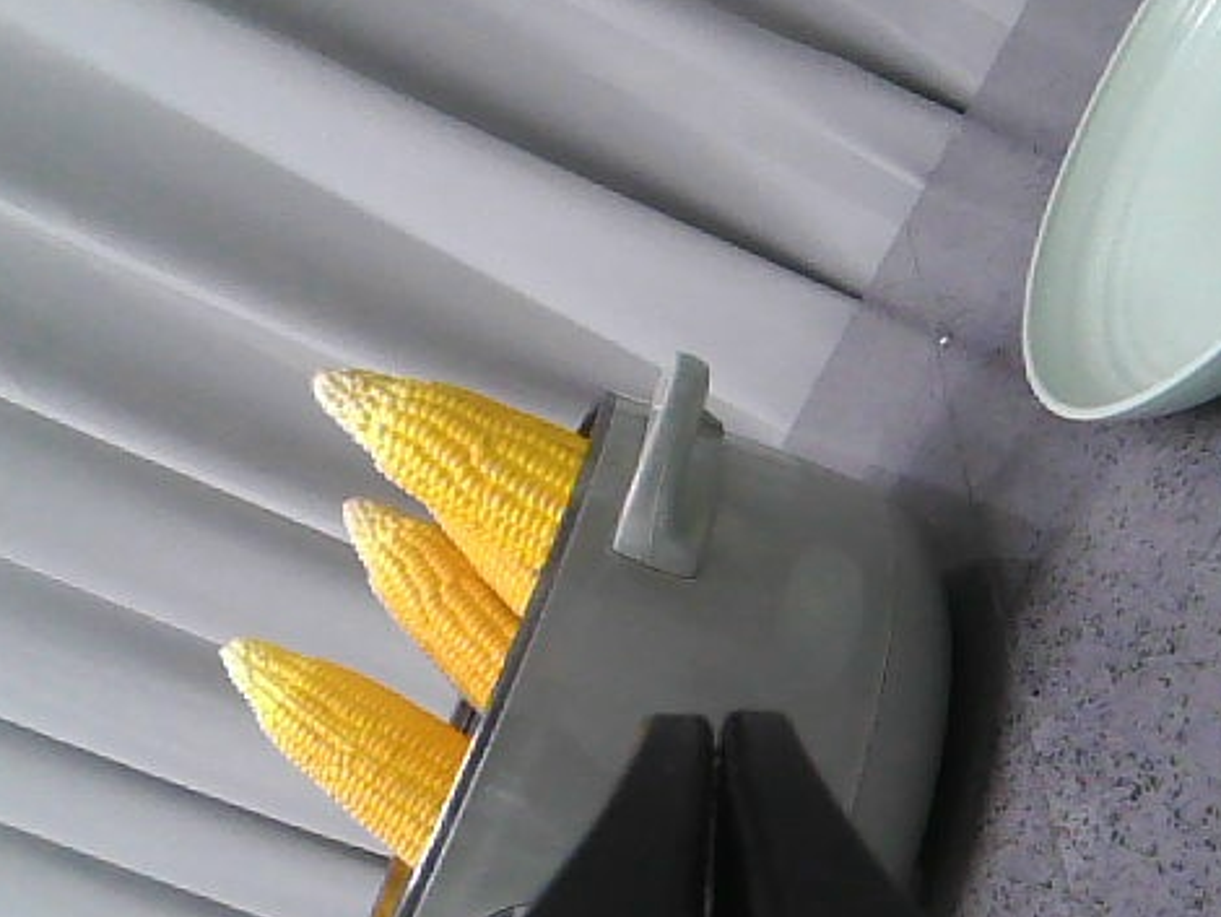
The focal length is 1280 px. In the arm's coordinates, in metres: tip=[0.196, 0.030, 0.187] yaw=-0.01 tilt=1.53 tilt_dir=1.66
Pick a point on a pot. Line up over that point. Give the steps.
Pot: at (770, 661)
Spot straight below the gripper: right of the image
Error right in the image ≈ -0.103 m
Error up in the image ≈ 0.196 m
Image right, in the arm's axes = (cos(yaw), sin(yaw)) = (cos(-0.01), sin(-0.01)) = (1.000, -0.010)
Image up, in the arm's axes = (-sin(yaw), cos(yaw)) = (0.010, 1.000)
Move = error right · image right + error up · image up = -0.103 · (1.000, -0.010) + 0.196 · (0.010, 1.000) = (-0.101, 0.197) m
New position = tip + move = (0.196, 0.030) + (-0.101, 0.197) = (0.095, 0.227) m
Distance to move = √((-0.101)² + 0.197²) = 0.221 m
Lined up already (within 0.02 m)? 0.221 ≥ 0.02, so no
